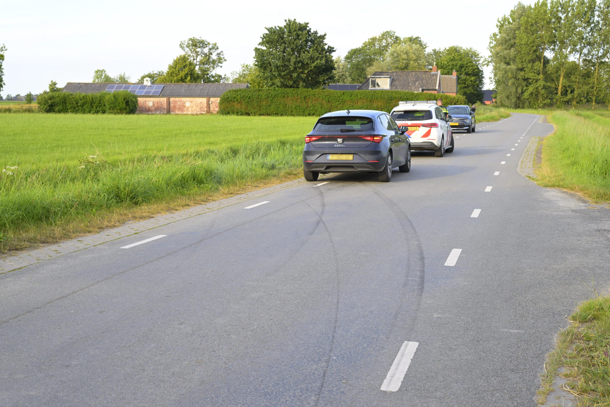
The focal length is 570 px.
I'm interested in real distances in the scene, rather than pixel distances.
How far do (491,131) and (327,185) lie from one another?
28.1 meters

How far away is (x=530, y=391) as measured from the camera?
3.40 m

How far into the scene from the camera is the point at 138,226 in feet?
28.4

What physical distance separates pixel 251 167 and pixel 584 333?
11416 millimetres

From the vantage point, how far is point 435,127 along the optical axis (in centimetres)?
1959

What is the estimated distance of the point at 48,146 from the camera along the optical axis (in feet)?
69.7

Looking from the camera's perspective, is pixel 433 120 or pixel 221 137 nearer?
pixel 433 120

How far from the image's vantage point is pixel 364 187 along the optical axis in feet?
41.9

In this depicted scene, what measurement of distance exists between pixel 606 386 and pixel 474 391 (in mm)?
737

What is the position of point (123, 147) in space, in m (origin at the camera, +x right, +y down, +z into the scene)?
(-6.81, -2.08, 21.33)

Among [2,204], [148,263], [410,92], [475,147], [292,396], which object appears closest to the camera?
[292,396]

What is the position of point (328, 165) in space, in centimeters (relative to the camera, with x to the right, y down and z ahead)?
(54, -87, 1305)

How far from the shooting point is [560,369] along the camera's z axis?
3656 mm

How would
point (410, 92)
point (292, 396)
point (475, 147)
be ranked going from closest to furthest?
1. point (292, 396)
2. point (475, 147)
3. point (410, 92)

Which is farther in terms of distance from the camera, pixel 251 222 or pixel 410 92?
pixel 410 92

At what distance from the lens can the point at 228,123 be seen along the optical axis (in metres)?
45.0

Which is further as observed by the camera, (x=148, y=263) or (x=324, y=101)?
(x=324, y=101)

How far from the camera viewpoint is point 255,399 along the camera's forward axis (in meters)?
3.33

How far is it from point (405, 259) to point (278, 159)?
1092 centimetres

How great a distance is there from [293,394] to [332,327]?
1.10 m

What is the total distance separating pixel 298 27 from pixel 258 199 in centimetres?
6456

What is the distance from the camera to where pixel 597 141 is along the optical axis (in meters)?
15.1

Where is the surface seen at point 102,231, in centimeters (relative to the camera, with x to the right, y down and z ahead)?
(-295, 41, 830)
